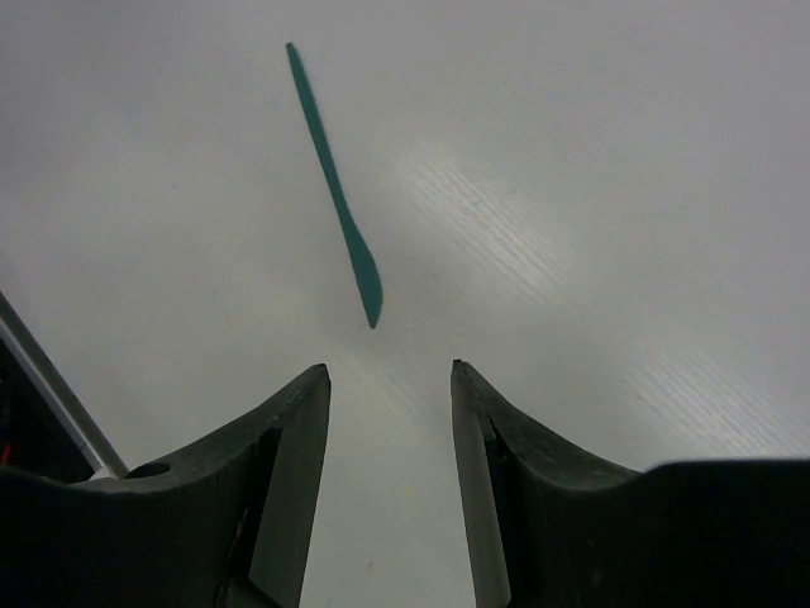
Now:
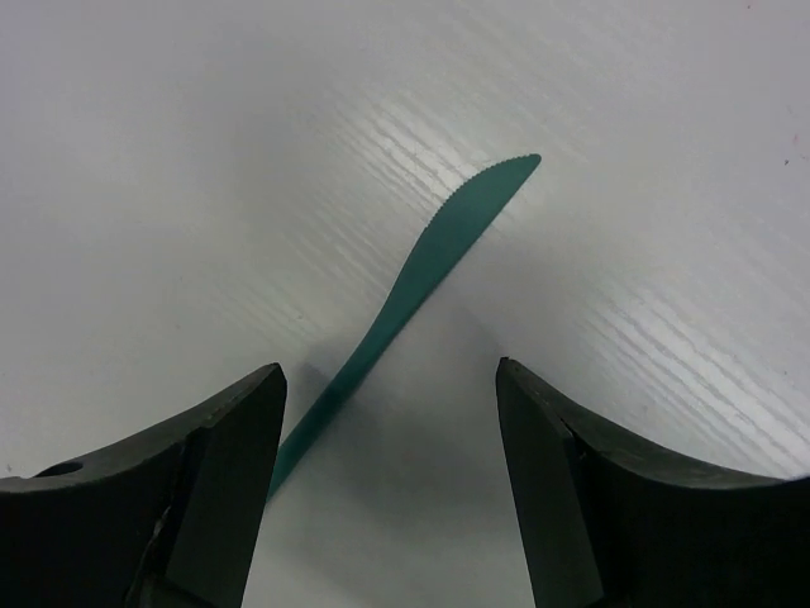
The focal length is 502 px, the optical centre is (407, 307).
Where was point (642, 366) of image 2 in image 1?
[496, 115]
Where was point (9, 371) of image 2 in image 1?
[180, 142]
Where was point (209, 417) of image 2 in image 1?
on the gripper
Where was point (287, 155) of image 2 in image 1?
[339, 27]
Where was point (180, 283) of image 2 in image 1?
[278, 90]
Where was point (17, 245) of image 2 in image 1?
[198, 77]
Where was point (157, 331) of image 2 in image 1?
[263, 114]
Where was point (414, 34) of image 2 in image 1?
out of view
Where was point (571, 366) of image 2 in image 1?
[463, 117]
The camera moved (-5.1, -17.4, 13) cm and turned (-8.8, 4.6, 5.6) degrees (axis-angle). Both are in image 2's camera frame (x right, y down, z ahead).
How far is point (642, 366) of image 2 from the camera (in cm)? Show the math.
In image 1: (496, 115)
Lens distortion: small
Without the rotation = (496, 115) rotated by (8.8, -4.6, -5.6) degrees = (436, 16)
Disparity in y = 16 - 366 = -350 px
Pixels from centre = 16 - 307 = -291 px
Depth = (focal length * move down - pixels from centre * move ahead) / disparity = (502 * (-17.4) - (-291) * 13) / (-350) = (-8734.8 - (-3783)) / (-350) = -4951.8 / (-350) = 14.1 cm
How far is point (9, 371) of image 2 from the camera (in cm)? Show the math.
In image 1: (180, 142)
Lens distortion: small
Without the rotation = (180, 142) rotated by (8.8, -4.6, -5.6) degrees = (92, 70)
Disparity in y = 70 - 371 = -301 px
Pixels from centre = 70 - 307 = -237 px
Depth = (focal length * move down - pixels from centre * move ahead) / disparity = (502 * (-17.4) - (-237) * 13) / (-301) = (-8734.8 - (-3081)) / (-301) = -5653.8 / (-301) = 18.8 cm
